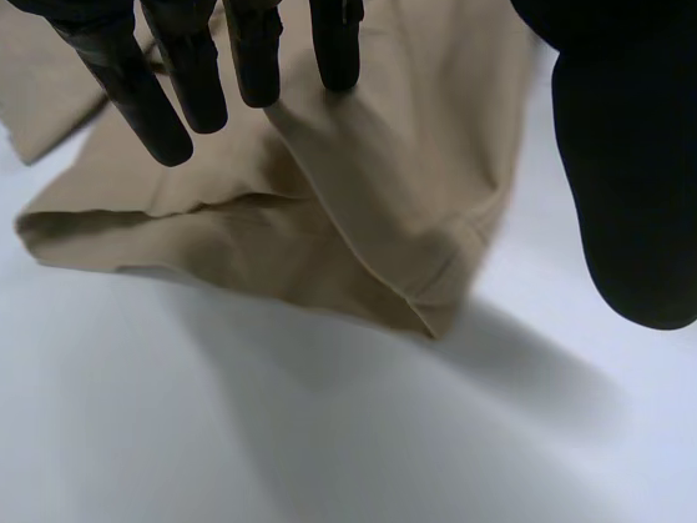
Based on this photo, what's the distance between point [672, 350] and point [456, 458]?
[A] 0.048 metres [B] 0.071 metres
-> B
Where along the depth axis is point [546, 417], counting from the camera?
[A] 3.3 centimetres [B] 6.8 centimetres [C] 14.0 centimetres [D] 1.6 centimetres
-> C
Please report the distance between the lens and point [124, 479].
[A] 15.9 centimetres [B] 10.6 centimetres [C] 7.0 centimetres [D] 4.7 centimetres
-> A
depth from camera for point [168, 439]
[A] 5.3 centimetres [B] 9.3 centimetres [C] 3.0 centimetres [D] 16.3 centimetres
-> D
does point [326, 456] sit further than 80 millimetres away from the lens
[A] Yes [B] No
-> A
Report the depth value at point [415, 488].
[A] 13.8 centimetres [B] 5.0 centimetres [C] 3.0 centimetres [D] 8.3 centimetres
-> A
